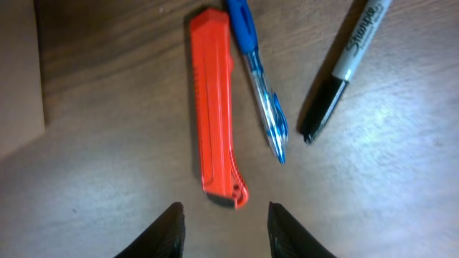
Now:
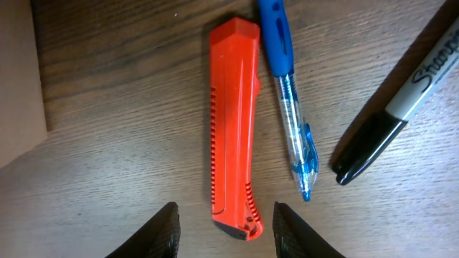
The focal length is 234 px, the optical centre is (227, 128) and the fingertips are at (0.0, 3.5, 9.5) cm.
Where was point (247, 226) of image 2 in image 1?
[235, 194]
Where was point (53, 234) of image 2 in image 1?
[47, 237]
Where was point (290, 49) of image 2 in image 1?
[253, 29]
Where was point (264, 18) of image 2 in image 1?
[231, 7]
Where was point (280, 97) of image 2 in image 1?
[249, 71]
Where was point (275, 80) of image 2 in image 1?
[244, 56]
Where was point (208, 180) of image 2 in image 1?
[196, 158]
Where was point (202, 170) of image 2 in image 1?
[190, 149]
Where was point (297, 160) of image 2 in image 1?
[270, 125]
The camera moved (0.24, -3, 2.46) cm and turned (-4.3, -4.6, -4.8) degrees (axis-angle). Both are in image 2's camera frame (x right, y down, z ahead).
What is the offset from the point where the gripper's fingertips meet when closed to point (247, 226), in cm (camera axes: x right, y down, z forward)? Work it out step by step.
Match in image 1: (235, 194)
Lens distortion: small
Corrected for the turn = (235, 194) rotated by (4.3, 4.6, 4.8) degrees = (249, 177)
Shift in y = 177 - 226 = -49 px
Pixels from centre = 177 - 128 = 49 px
Depth = (focal length · move down - pixels from centre · move ahead) / shift = (234 · (-3) - 49 · 2.46) / (-49) = (-702 - 120.54) / (-49) = -822.54 / (-49) = 16.8 cm
Right of the camera = (x - centre x) · depth / focal length = (247 - 227) · 16.8 / 234 = 1.4 cm
Down from the camera = (y - centre y) · depth / focal length = (226 - 128) · 16.8 / 234 = 7.0 cm
From the fingertips = (right, down, depth) - fingertips = (1.4, 7.0, 16.8) - (0.0, 3.5, 9.5) = (1.4, 3.5, 7.3) cm
Would closing now pinch that exact spot? no
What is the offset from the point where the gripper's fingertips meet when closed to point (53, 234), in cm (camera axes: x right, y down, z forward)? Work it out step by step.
Match in image 1: (47, 237)
Lens distortion: small
Corrected for the turn = (47, 237) rotated by (4.3, 4.6, 4.8) degrees = (73, 198)
Shift in y = 198 - 234 = -36 px
Pixels from centre = 198 - 128 = 70 px
Depth = (focal length · move down - pixels from centre · move ahead) / shift = (234 · (-3) - 70 · 2.46) / (-36) = (-702 - 172.2) / (-36) = -874.2 / (-36) = 24.3 cm
Right of the camera ≈ -18.4 cm
Down from the camera ≈ 11.2 cm
From the fingertips = (right, down, depth) - fingertips = (-18.4, 11.2, 24.3) - (0.0, 3.5, 9.5) = (-18.4, 7.7, 14.8) cm
Would closing now pinch that exact spot? no
